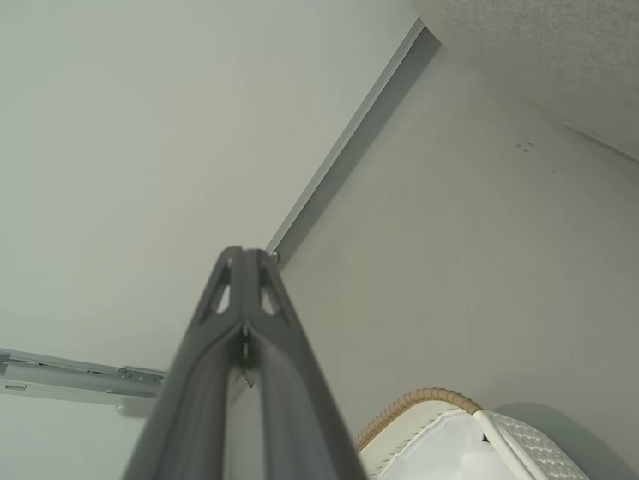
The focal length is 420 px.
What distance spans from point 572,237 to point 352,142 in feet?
1.435

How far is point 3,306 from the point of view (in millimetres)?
708

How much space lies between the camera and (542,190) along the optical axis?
1.785 ft

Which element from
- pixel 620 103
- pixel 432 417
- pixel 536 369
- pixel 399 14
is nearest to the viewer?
pixel 620 103

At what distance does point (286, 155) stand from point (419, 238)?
257 mm

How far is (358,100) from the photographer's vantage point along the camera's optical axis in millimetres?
722

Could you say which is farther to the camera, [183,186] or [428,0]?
[183,186]

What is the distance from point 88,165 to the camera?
613 millimetres

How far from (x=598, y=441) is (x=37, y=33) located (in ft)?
2.535

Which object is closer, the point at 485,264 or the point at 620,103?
the point at 620,103

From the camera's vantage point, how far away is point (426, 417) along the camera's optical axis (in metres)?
0.440

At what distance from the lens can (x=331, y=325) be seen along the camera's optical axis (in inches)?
29.68

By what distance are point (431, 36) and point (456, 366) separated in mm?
532

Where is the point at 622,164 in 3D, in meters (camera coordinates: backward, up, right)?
(-0.489, 0.078, 0.304)

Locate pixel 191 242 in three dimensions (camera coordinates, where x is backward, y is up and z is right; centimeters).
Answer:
(-77.3, -0.6, -24.0)

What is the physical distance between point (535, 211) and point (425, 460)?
30.4 cm

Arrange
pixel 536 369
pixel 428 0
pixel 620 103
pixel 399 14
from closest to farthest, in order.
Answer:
pixel 620 103, pixel 428 0, pixel 536 369, pixel 399 14

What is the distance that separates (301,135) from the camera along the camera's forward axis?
0.723 m

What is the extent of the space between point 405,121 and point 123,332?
69.6 centimetres

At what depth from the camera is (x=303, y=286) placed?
0.847 m

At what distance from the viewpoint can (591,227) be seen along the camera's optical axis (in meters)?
0.495

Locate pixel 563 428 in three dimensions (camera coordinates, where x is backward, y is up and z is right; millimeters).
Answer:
(-460, -181, 231)

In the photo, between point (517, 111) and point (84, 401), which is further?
point (84, 401)
